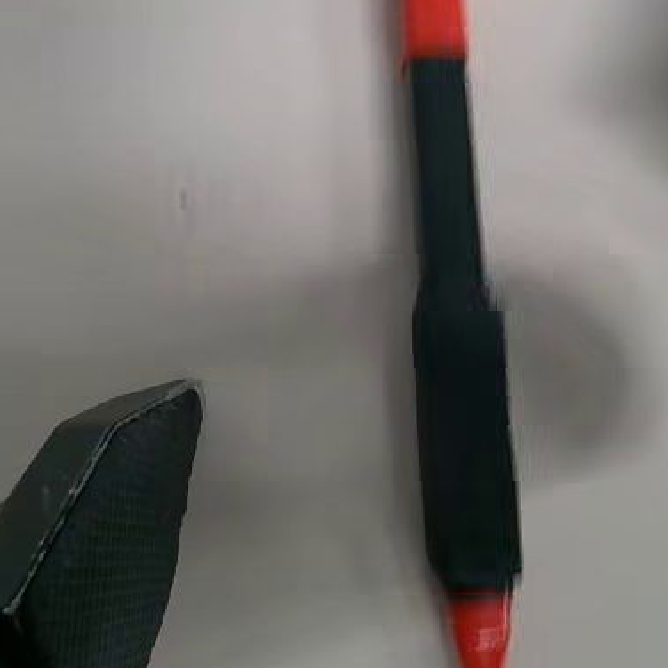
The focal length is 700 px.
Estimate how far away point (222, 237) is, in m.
0.11
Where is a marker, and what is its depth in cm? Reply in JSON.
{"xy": [457, 391], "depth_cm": 10.4}
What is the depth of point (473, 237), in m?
0.11
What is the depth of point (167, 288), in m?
0.10
